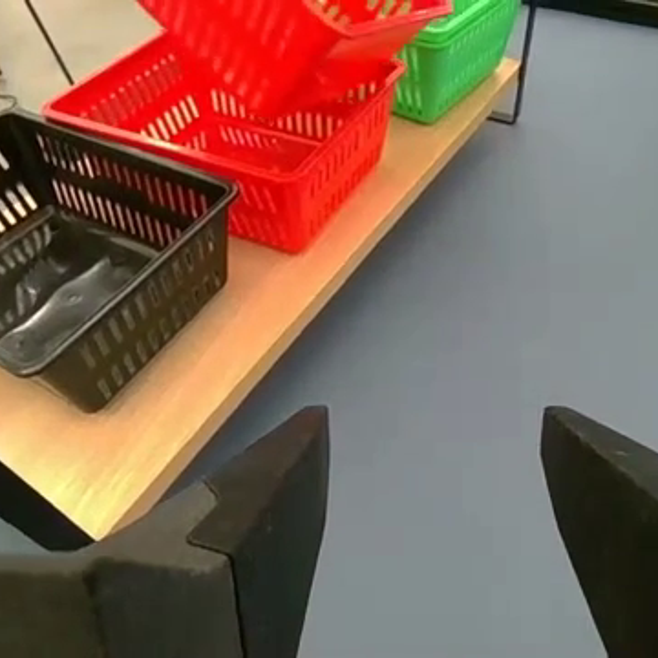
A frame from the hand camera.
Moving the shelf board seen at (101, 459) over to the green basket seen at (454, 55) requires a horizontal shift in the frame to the right.
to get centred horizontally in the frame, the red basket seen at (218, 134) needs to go right.
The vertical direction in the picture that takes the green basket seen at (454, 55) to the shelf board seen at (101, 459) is down.
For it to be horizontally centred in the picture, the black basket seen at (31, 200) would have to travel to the right.
